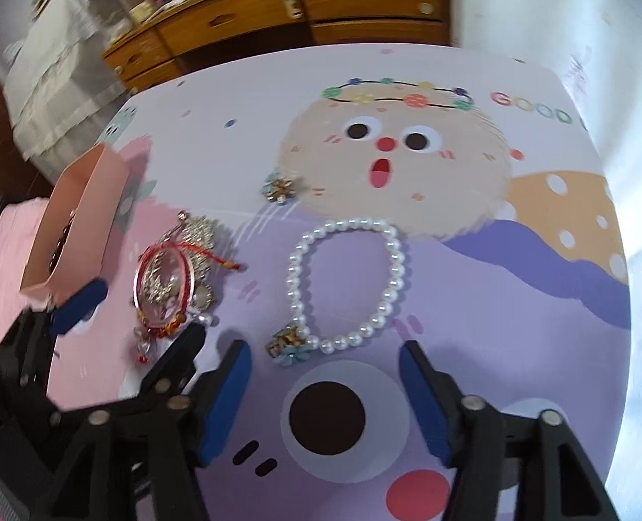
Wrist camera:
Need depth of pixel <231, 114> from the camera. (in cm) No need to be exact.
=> 26 centimetres.
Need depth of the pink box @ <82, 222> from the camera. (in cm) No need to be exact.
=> 20 centimetres.
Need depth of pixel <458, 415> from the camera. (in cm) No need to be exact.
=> 7 centimetres.
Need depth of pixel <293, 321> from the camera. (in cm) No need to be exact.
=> 16 centimetres.
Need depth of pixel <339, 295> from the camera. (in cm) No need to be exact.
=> 16 centimetres.
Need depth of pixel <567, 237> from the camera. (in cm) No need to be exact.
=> 14 centimetres.
